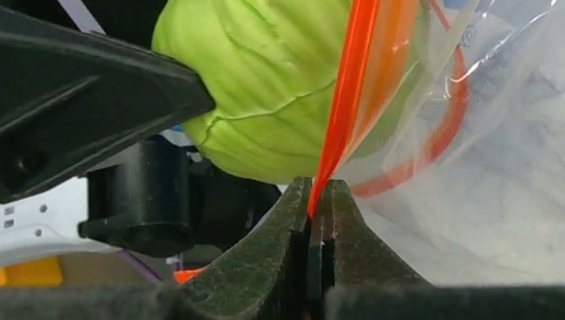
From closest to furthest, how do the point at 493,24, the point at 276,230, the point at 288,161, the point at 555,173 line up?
1. the point at 276,230
2. the point at 288,161
3. the point at 555,173
4. the point at 493,24

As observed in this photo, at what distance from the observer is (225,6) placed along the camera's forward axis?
0.161 m

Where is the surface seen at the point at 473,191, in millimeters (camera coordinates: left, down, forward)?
(-132, 22, 370)

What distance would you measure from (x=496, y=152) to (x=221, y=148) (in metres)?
0.247

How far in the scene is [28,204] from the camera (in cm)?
43.1

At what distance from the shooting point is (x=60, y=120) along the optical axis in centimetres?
18.6

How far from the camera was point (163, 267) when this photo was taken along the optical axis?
0.602m

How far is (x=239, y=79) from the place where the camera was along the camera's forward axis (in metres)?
0.162

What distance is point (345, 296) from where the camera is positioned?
35 mm

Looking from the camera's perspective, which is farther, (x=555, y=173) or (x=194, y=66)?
(x=555, y=173)

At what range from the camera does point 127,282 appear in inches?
25.87

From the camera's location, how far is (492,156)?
0.363 m

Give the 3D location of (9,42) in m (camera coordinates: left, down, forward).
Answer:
(0.078, -0.034, 0.165)

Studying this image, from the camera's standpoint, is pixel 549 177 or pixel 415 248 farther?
pixel 415 248

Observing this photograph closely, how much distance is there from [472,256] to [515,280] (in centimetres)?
3.3

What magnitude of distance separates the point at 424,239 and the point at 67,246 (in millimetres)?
263

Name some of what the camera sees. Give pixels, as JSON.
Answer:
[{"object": "orange-red zipper", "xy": [373, 3]}]
